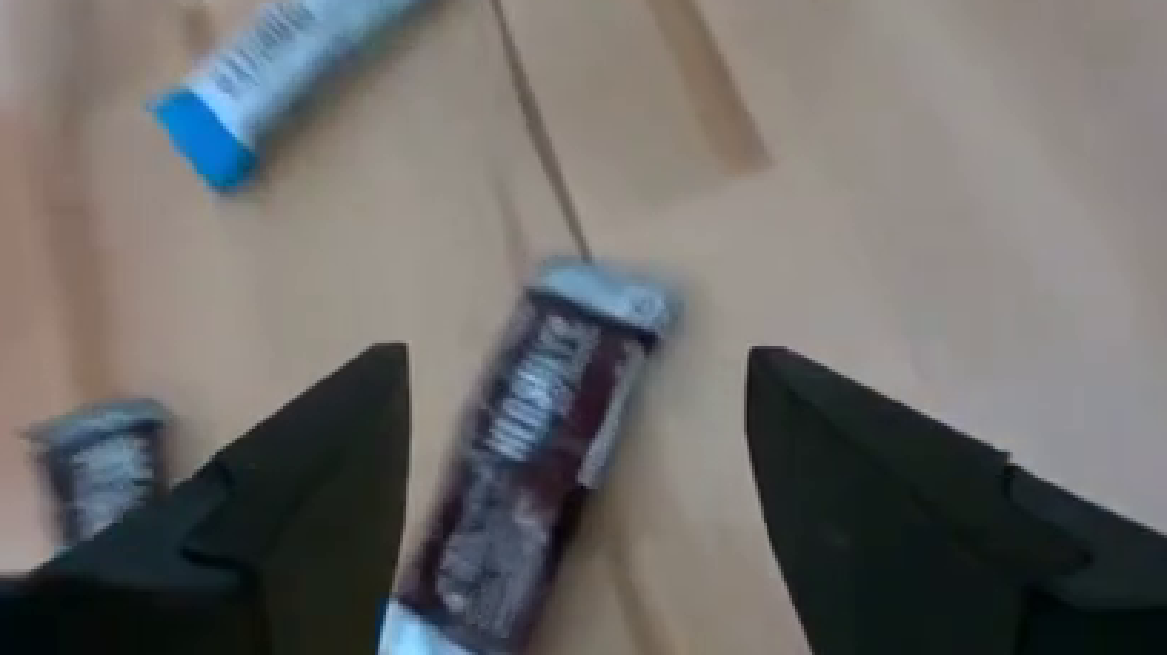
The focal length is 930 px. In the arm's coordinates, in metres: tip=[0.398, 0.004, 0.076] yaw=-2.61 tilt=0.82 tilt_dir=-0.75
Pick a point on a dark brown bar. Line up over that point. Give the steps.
Dark brown bar: pixel (524, 450)
Where the gripper would land: (676, 488)
Offset right in the image ≈ -0.027 m
Offset up in the image ≈ 0.008 m
Image right, in the arm's axes = (cos(yaw), sin(yaw)) = (cos(-2.61), sin(-2.61)) = (-0.862, -0.507)
Image up, in the arm's axes = (-sin(yaw), cos(yaw)) = (0.507, -0.862)
Move = offset right × image right + offset up × image up = -0.027 × (-0.862, -0.507) + 0.008 × (0.507, -0.862) = (0.027, 0.007) m
Target = tip + move = (0.398, 0.004) + (0.027, 0.007) = (0.425, 0.011) m
Length of the move = √(0.027² + 0.007²) = 0.028 m
Already lined up (within 0.02 m)? 0.028 ≥ 0.02, so no
